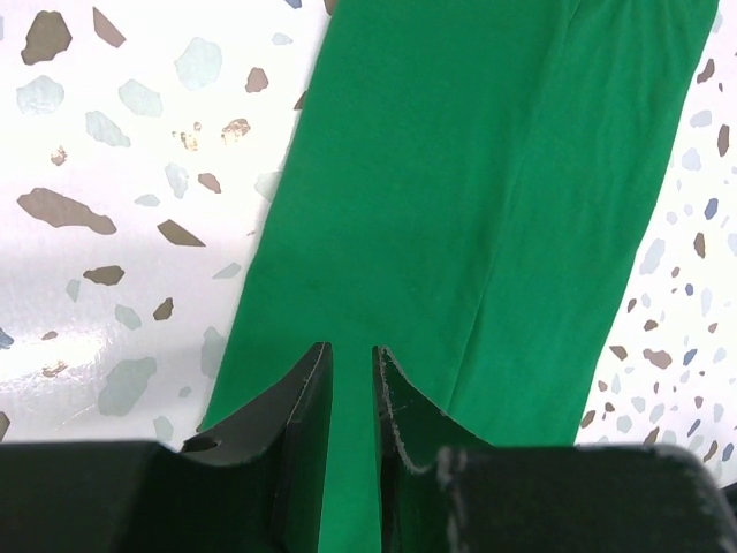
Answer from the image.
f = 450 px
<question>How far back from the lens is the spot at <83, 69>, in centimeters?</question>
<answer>Its depth is about 16.0 cm.</answer>
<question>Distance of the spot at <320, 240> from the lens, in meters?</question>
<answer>Depth: 0.200 m.</answer>
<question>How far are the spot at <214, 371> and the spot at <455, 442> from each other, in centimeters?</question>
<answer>Approximately 14.5 cm.</answer>
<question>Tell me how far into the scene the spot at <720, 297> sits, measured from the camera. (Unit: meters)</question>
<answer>It's about 0.320 m away.</answer>
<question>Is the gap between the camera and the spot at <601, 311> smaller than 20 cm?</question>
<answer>no</answer>
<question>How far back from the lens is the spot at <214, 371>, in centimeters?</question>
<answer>19.2 cm, roughly.</answer>
